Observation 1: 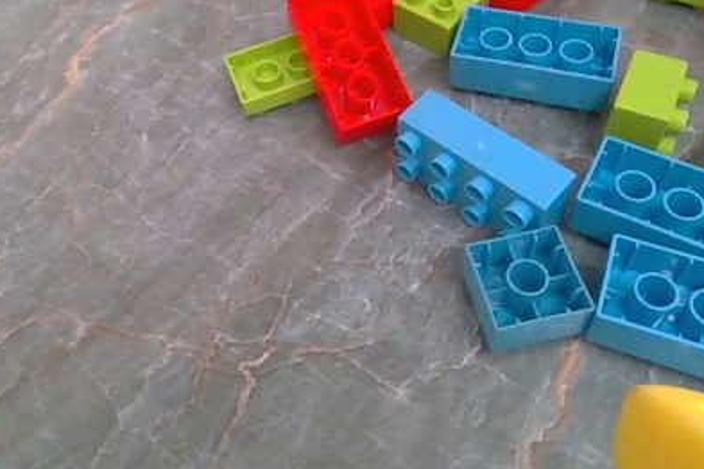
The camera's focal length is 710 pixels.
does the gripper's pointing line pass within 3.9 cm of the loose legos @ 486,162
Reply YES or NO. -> NO
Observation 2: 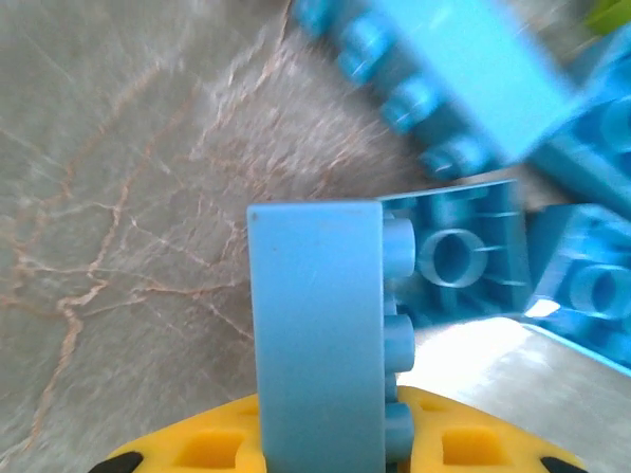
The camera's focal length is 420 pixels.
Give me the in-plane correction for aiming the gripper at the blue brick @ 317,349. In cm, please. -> left by 0.3 / up by 3.2
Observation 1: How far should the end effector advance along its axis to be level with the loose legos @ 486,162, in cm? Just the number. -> 15.3
